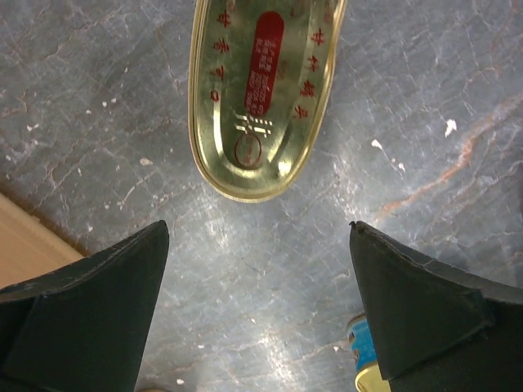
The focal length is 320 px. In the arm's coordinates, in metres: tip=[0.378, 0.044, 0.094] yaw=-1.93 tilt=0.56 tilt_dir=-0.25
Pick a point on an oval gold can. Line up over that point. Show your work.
Oval gold can: pixel (262, 64)
Going straight down, the gripper lands at: (262, 203)
Offset right in the picture ≈ -0.001 m
Offset up in the picture ≈ 0.076 m
Picture right, in the arm's axes = (cos(yaw), sin(yaw)) = (cos(-1.93), sin(-1.93)) = (-0.352, -0.936)
Picture up, in the arm's axes = (-sin(yaw), cos(yaw)) = (0.936, -0.352)
Move = offset right × picture right + offset up × picture up = -0.001 × (-0.352, -0.936) + 0.076 × (0.936, -0.352) = (0.071, -0.026) m
Target = tip + move = (0.378, 0.044) + (0.071, -0.026) = (0.449, 0.018) m
Length of the move = √(0.071² + (-0.026)²) = 0.076 m
Lined up already (within 0.02 m)? 0.076 ≥ 0.02, so no
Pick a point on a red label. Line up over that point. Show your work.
Red label: pixel (270, 28)
Going straight down, the gripper lands at: (262, 203)
Offset right in the picture ≈ 0.004 m
Offset up in the picture ≈ 0.092 m
Picture right, in the arm's axes = (cos(yaw), sin(yaw)) = (cos(-1.93), sin(-1.93)) = (-0.352, -0.936)
Picture up, in the arm's axes = (-sin(yaw), cos(yaw)) = (0.936, -0.352)
Move = offset right × picture right + offset up × picture up = 0.004 × (-0.352, -0.936) + 0.092 × (0.936, -0.352) = (0.085, -0.036) m
Target = tip + move = (0.378, 0.044) + (0.085, -0.036) = (0.463, 0.008) m
Length of the move = √(0.085² + (-0.036)²) = 0.092 m
Lined up already (within 0.02 m)? 0.092 ≥ 0.02, so no
